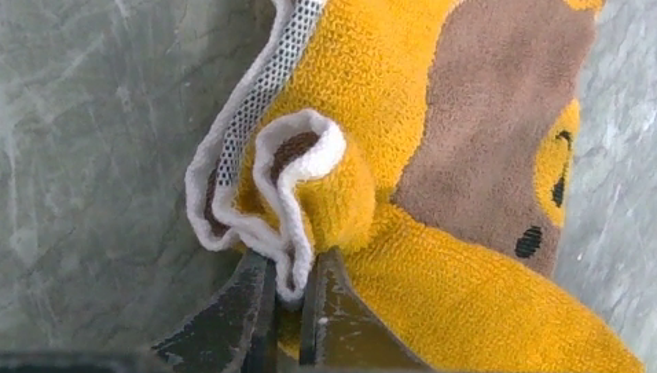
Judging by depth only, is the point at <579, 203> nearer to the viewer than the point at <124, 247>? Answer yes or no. No
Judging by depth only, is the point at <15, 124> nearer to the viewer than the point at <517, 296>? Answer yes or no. Yes
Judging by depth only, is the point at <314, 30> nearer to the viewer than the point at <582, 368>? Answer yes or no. Yes
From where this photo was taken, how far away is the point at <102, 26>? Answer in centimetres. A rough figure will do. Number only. 12
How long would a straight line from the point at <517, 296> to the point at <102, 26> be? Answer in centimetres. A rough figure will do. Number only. 12
